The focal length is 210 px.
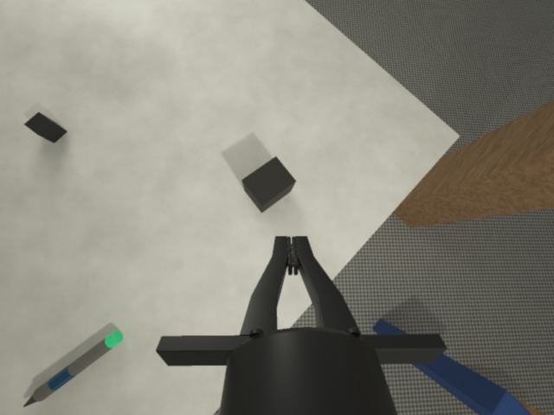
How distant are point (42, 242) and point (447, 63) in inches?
98.67

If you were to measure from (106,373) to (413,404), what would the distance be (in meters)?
1.586

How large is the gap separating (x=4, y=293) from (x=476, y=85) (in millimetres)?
2634

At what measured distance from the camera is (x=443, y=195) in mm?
997

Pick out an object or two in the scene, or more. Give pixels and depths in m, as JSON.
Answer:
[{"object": "cube", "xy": [45, 127], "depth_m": 0.347}, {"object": "marker", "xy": [75, 367], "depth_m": 0.294}, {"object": "block", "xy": [268, 184], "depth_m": 0.323}]

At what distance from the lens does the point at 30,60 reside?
40.0cm

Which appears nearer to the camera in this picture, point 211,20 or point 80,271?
point 80,271

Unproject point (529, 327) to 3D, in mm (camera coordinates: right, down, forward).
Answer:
(1574, 748, 1314)

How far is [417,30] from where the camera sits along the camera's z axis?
1.724m

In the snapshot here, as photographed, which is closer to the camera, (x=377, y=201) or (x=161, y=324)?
(x=161, y=324)

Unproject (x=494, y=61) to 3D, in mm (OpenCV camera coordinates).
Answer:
(1779, -1192, 1721)

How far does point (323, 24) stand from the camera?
0.470 metres

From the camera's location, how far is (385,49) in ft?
5.444

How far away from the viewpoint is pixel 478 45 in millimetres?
1742

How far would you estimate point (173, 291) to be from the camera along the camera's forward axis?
0.340m

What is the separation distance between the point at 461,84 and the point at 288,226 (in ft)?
7.083

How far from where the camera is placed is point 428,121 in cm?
44.1

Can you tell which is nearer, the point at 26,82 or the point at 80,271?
the point at 80,271
